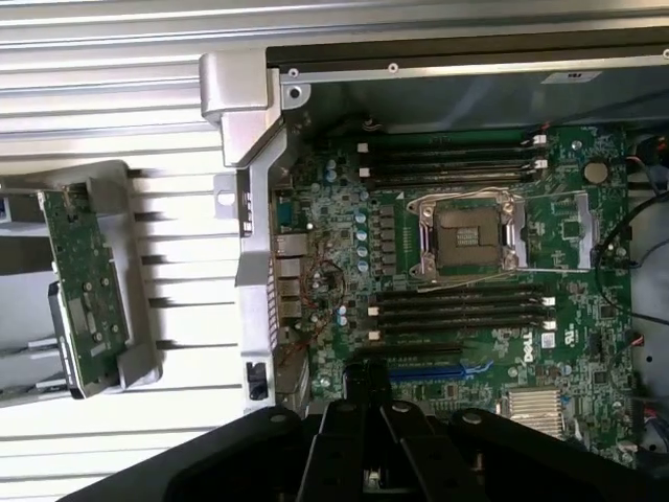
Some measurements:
I'd like to know the distance between point (330, 326) and the motherboard near (586, 251). Give it in m. A rough figure will do.
0.21 m
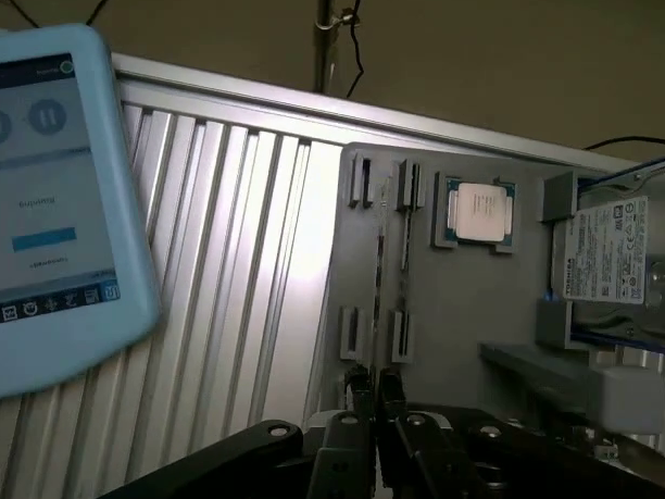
I'd like to know the distance between the ribbed table near (275, 274) and point (113, 286). Give it in m. A rough figure will do.
0.11 m
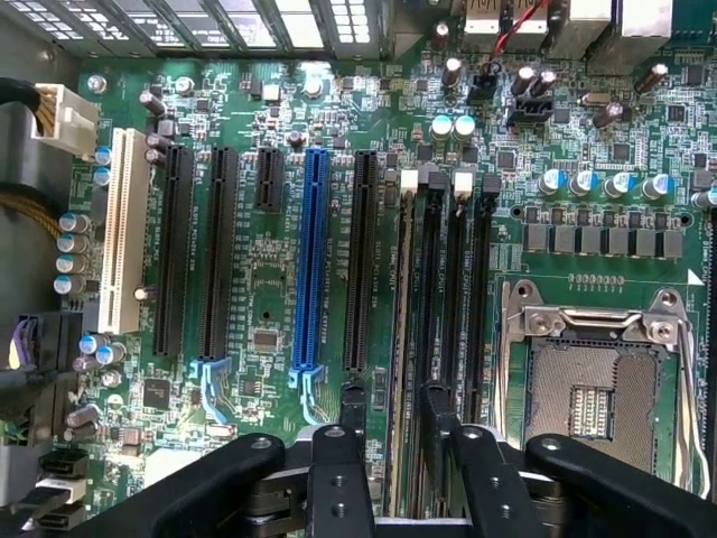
I'd like to know the distance between the motherboard near (259, 313) and the ram near (399, 336). Give it in m. A rough figure will do.
0.06 m
